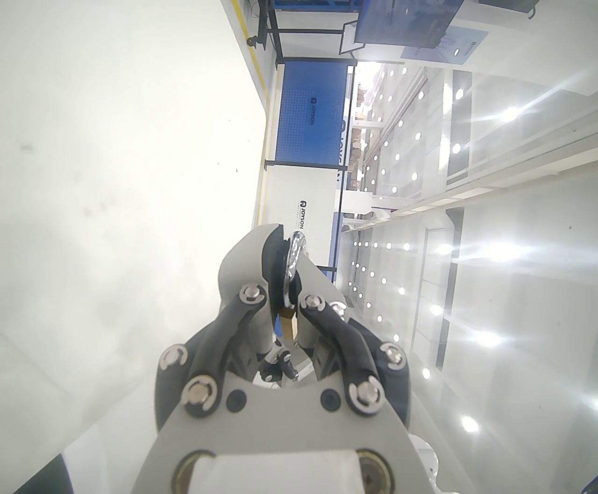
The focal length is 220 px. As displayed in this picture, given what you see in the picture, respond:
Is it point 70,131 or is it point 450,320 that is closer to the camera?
point 70,131

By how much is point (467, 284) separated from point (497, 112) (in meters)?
2.92

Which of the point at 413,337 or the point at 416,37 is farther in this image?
the point at 413,337

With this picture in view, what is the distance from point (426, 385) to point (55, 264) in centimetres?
608.4

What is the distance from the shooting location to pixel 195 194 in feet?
1.22

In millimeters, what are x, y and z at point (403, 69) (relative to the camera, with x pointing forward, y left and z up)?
(4512, -2425, 3772)

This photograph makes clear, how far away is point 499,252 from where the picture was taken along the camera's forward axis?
338.1cm

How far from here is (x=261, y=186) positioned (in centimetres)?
338.4

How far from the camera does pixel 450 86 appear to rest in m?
4.17

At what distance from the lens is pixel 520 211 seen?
312.5 centimetres

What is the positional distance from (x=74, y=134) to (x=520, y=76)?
477.1 cm

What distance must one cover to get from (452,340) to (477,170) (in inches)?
123.48

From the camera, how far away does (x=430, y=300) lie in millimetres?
4768

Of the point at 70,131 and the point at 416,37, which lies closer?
the point at 70,131

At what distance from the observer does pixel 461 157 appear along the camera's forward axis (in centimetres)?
407.1

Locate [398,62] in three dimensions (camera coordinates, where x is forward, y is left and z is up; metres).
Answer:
(3.002, -1.538, 2.615)

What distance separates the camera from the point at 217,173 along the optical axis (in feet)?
1.45
